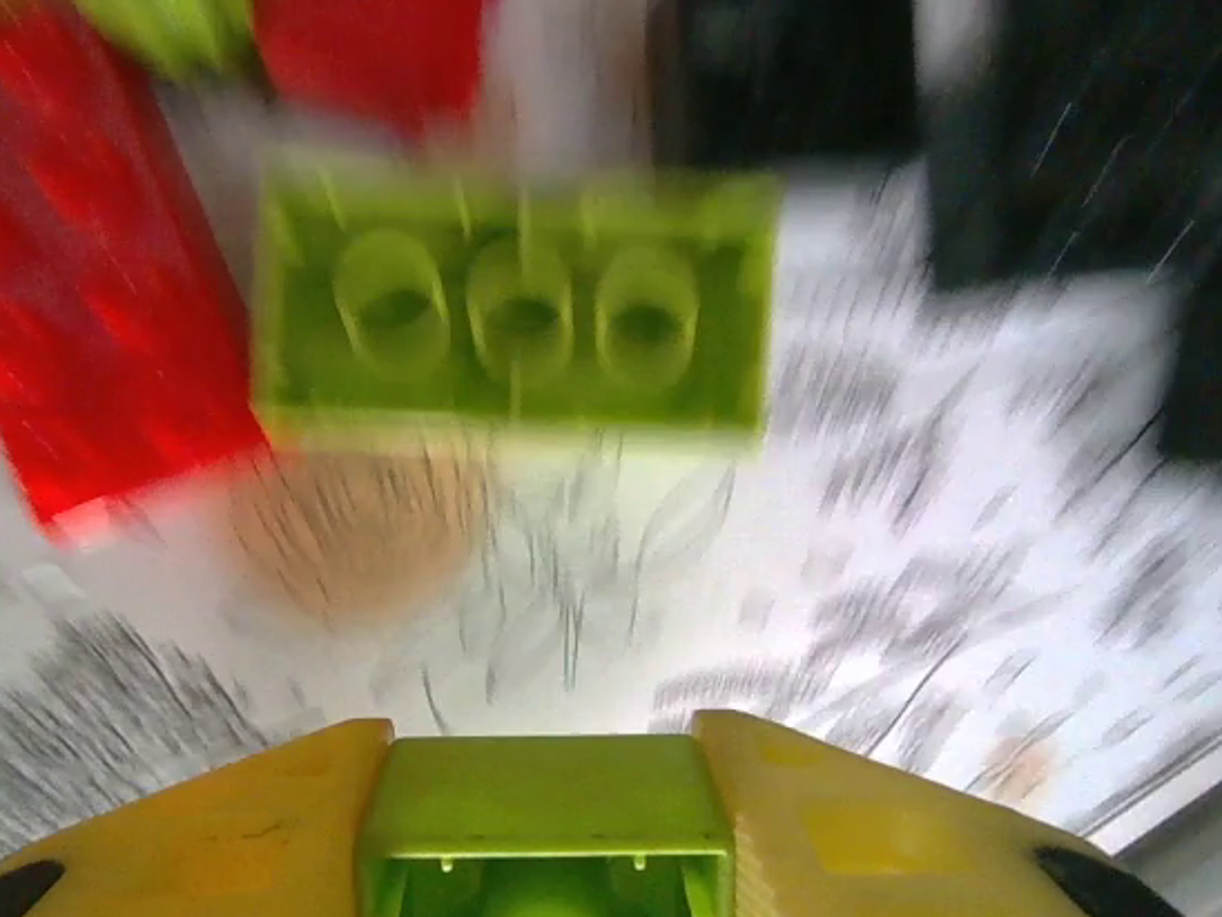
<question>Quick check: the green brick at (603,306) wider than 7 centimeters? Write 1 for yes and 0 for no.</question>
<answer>0</answer>
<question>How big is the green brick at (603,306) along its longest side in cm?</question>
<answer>6</answer>
